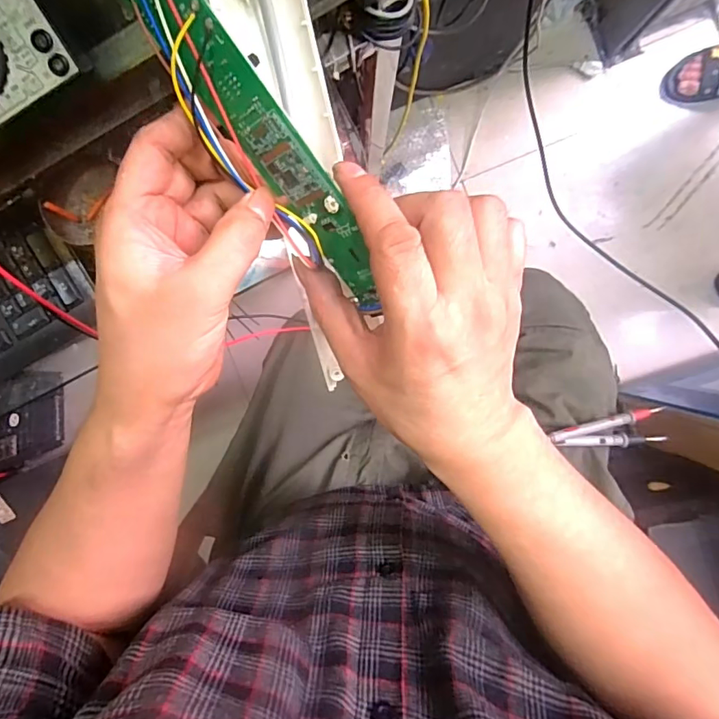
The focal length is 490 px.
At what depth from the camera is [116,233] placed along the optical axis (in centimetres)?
20.7

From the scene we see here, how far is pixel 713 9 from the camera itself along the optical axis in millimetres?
1162

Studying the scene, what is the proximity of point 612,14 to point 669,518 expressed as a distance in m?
1.013

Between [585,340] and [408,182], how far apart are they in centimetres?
68.3

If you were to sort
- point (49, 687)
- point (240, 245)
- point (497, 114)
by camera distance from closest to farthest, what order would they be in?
point (240, 245) → point (49, 687) → point (497, 114)

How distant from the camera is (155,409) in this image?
0.224 metres

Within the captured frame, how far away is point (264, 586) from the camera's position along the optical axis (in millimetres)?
352

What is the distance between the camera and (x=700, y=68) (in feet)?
3.753

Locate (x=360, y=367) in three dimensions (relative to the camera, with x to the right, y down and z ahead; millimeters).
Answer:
(-2, 4, 259)

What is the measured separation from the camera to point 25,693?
0.740 ft

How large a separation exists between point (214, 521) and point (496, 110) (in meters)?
1.026

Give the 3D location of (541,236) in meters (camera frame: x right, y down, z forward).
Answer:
(0.401, -0.281, 1.182)

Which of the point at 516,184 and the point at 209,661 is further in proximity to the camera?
the point at 516,184

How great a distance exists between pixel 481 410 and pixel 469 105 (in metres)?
1.085

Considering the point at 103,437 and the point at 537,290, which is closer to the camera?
the point at 103,437

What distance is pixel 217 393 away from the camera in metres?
1.070

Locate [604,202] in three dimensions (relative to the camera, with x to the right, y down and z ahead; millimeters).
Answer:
(534, -353, 1180)

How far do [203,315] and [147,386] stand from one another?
4.4cm

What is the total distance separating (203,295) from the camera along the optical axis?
208mm

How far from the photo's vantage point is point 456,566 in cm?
37.0

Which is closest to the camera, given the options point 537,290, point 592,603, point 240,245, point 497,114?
point 240,245

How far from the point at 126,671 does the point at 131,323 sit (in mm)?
178

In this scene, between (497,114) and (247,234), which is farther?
(497,114)
